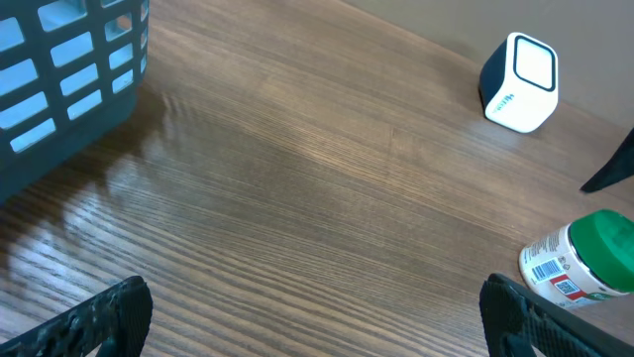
the jar seen at column 576, row 264 L-R distance from jaws ... Right by 21.9 cm
the barcode seen at column 547, row 271 left/right of gripper ... Right
approach-axis distance from fingertips to the jar seen at column 576, row 264 ... 14.0 cm
TCP to the barcode seen at column 547, row 271 along tool axis ... 15.6 cm
